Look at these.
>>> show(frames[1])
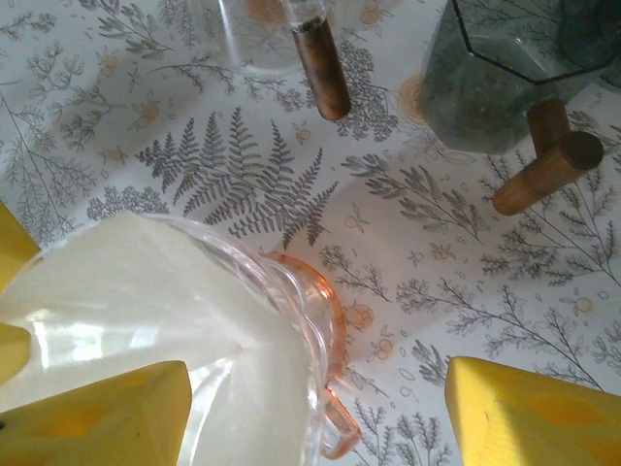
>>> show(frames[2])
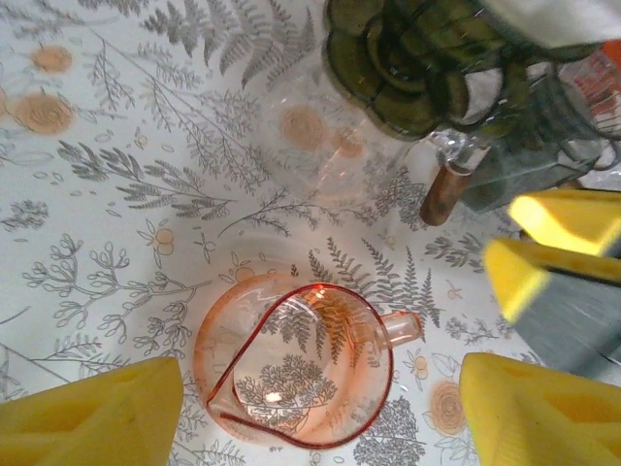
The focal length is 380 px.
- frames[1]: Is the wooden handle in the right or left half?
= right
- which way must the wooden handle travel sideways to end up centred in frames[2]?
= left
